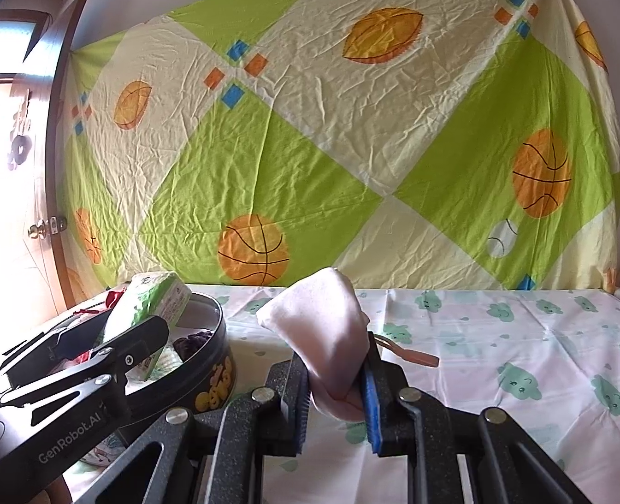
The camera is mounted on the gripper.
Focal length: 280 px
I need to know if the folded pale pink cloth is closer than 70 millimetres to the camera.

No

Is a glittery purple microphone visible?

No

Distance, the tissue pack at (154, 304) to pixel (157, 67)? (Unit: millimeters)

612 millimetres

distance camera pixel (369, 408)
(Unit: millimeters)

74 millimetres

